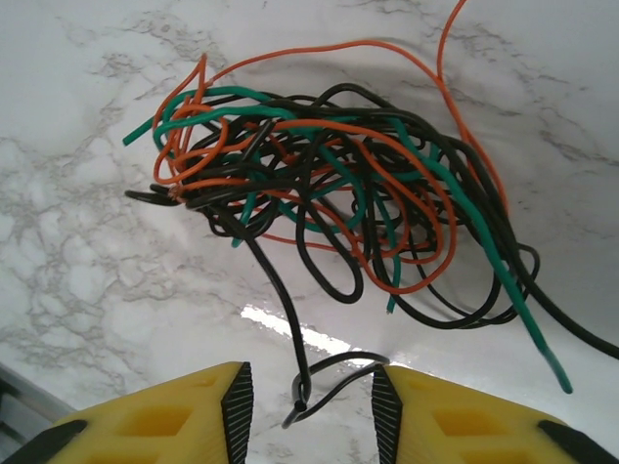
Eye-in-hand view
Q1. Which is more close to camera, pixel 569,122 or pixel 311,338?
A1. The closer one is pixel 569,122.

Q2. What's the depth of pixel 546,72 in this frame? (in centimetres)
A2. Its depth is about 14.1 cm.

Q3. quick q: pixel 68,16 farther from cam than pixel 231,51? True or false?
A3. True.

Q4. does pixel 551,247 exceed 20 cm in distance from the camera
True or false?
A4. False.

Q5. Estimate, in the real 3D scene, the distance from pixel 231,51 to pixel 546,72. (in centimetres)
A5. 13.9 cm or so.

